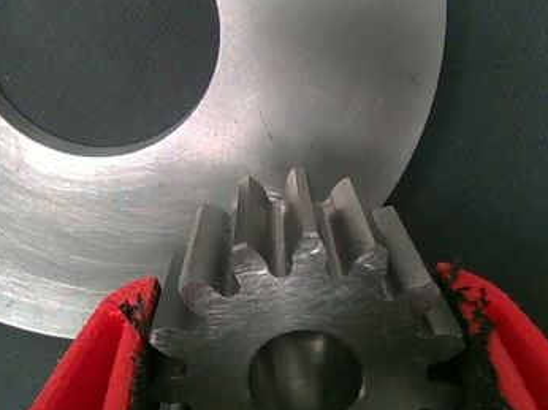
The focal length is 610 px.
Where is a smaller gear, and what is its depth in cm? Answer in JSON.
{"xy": [301, 366], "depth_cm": 8.4}
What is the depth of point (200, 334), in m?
0.078
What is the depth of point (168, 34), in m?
0.123
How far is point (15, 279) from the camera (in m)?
0.131
